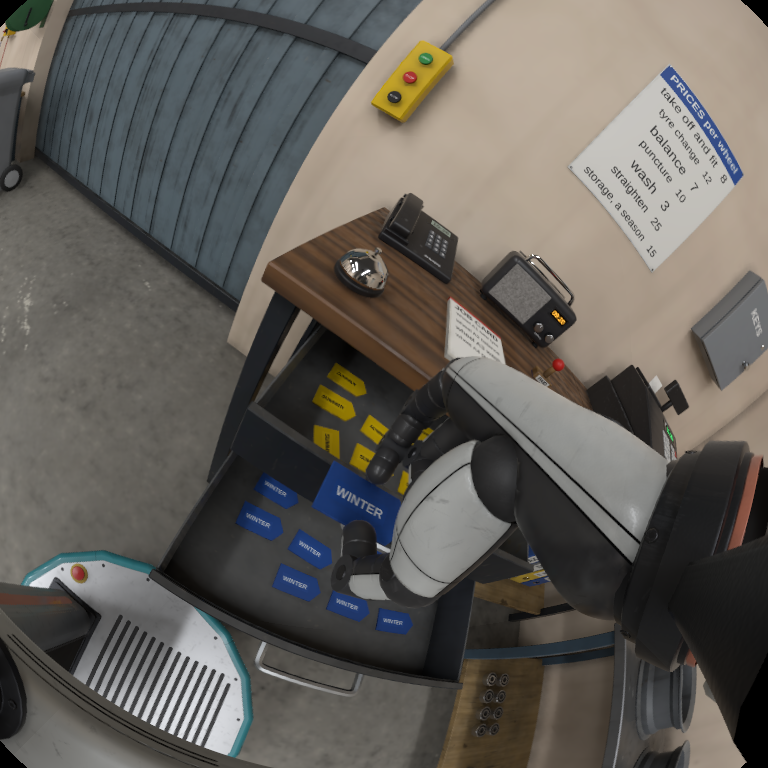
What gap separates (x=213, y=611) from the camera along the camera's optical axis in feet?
0.776

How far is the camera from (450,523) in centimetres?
9.7

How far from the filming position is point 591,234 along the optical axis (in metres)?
0.699

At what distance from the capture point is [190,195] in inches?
42.38

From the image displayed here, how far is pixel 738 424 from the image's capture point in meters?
0.781

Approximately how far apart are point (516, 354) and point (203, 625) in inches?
38.31

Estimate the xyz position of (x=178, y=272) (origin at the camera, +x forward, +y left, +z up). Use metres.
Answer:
(1.348, 1.081, 0.587)

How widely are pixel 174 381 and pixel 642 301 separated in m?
1.699

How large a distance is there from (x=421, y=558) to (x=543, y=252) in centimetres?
92.5

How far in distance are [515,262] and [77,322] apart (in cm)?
162.6

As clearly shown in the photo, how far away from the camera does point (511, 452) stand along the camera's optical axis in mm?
95

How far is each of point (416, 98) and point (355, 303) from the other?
0.636 m

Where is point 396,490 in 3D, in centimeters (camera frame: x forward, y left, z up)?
(46.0, -1.9, -16.1)

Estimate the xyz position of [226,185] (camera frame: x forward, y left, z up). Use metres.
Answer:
(1.028, 0.660, 0.832)

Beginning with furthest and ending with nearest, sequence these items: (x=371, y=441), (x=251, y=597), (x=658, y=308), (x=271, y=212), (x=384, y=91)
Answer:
(x=271, y=212)
(x=658, y=308)
(x=384, y=91)
(x=371, y=441)
(x=251, y=597)

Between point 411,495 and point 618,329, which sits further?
point 618,329

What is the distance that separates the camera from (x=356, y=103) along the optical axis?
63.7cm

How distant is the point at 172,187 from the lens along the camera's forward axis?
106.0 cm

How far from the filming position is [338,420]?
0.478 m

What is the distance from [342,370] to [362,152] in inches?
26.11

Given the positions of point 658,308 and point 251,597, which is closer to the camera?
point 251,597

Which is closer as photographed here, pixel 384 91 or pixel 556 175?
pixel 384 91

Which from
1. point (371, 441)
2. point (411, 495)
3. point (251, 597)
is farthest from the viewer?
point (371, 441)
